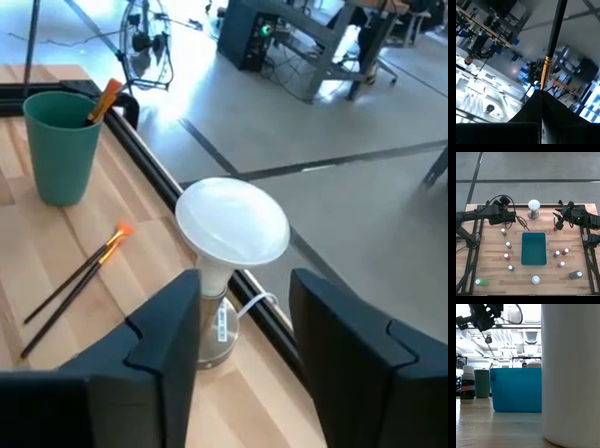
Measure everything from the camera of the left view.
Input: Would moving the gripper 82 centimetres in its pointing direction leave it still before the green cup at pixel <63, 148>?
[a] Yes
[b] No
Output: b
Input: distance left right from fingers to the green cup at pixel <63, 148>?
[a] left 18.2 centimetres
[b] right 18.2 centimetres
Output: a
